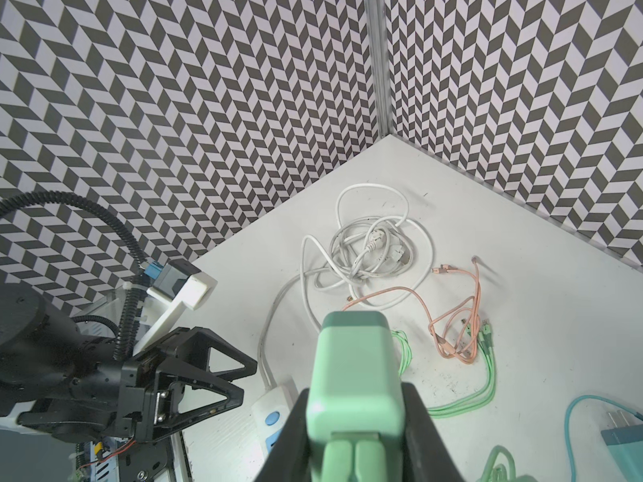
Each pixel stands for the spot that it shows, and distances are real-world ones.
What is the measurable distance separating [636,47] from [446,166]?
340 mm

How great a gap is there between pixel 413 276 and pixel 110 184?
0.598 m

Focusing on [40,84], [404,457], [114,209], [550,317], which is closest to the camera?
[404,457]

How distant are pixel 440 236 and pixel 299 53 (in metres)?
0.466

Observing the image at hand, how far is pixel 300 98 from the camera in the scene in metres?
0.652

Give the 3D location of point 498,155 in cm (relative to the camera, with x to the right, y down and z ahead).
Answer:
(35.9, -16.2, 52.0)

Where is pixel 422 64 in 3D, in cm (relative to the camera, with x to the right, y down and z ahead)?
(22.3, -35.8, 58.2)

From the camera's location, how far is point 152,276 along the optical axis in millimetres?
277

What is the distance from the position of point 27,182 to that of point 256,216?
0.409 metres

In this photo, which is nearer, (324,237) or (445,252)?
(445,252)

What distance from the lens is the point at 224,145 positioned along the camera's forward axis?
0.625 m

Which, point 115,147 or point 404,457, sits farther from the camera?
point 115,147

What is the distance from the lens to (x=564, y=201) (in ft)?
1.457

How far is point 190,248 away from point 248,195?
0.640ft

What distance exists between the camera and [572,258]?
16.20 inches

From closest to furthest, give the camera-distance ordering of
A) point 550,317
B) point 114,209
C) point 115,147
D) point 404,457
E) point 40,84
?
1. point 404,457
2. point 550,317
3. point 40,84
4. point 115,147
5. point 114,209

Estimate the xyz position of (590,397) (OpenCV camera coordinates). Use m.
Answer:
(0.335, 0.182, 0.296)

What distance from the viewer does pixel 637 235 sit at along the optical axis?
36.3 centimetres

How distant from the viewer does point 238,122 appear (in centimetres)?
61.3

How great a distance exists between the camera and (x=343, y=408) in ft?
0.216

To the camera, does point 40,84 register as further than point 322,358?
Yes

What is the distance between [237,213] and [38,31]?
1.335 ft

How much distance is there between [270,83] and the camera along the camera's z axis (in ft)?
1.973
